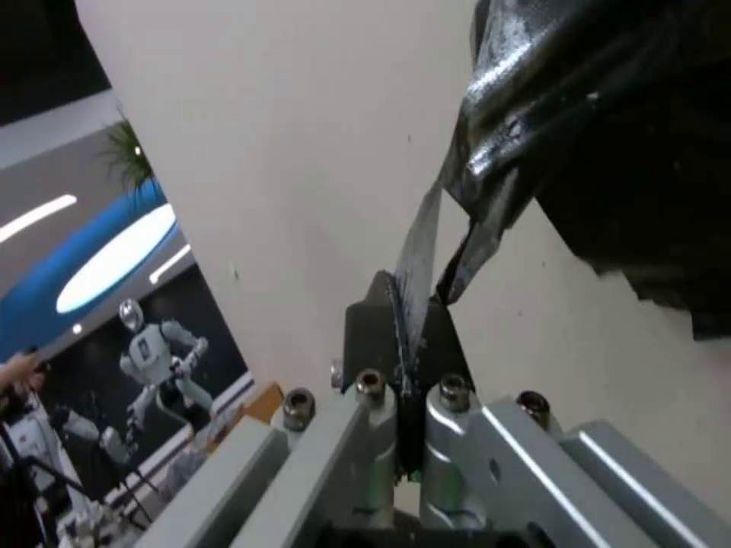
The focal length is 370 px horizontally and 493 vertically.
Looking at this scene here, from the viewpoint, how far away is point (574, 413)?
48.1cm

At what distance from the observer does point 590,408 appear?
18.14 inches

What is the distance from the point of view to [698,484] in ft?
1.296
